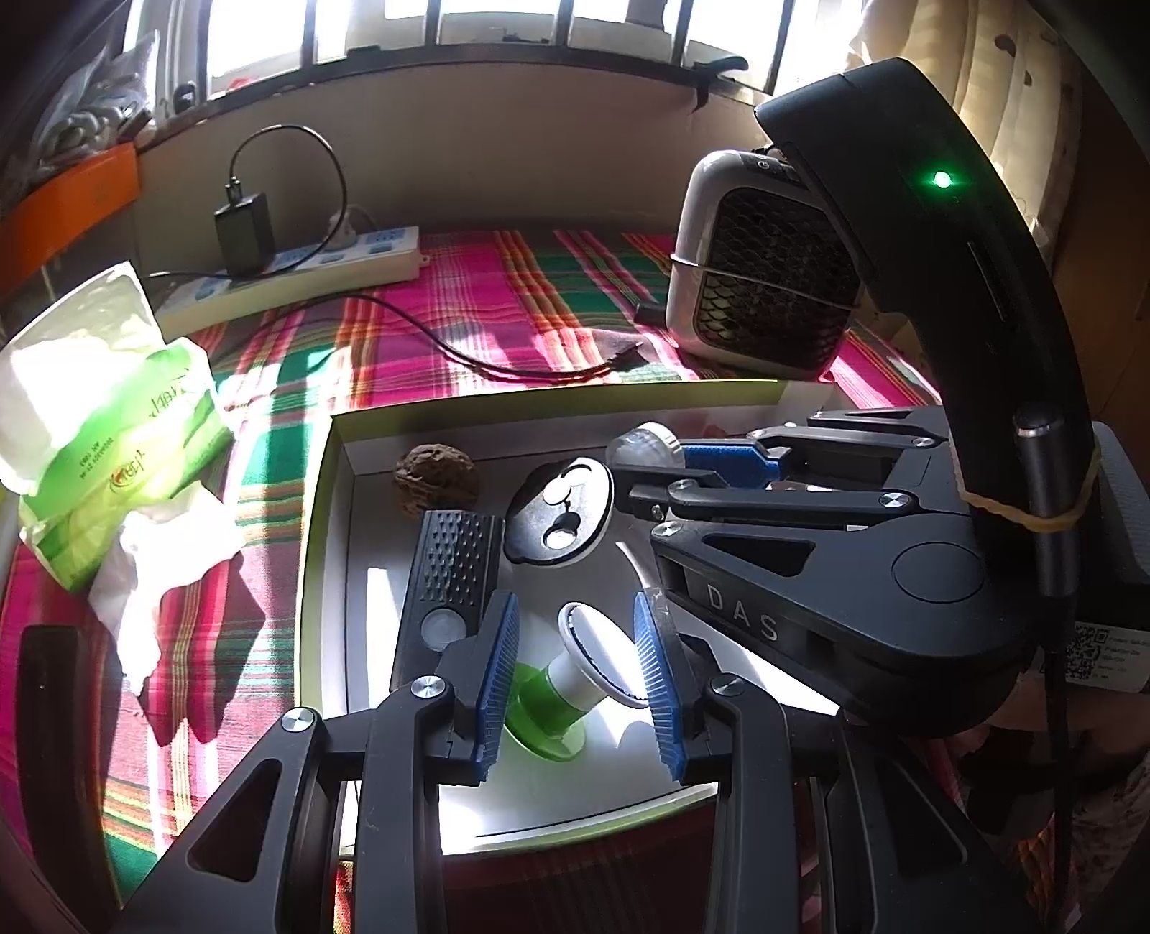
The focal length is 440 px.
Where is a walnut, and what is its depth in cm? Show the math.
Position in the image: (437, 480)
Opposite edges: (395, 484), (477, 472)
Apparent size = √((477 - 395)² + (484 - 472)²) = 83 px
True size ≈ 2.9 cm
Depth = focal length × true size / apparent size = 440 × 2.9 / 83 = 15.4 cm
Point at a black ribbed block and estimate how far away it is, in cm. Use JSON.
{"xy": [453, 568], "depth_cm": 12.8}
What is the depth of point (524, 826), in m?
0.099
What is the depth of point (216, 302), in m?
0.247
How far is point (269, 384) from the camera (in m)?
0.211
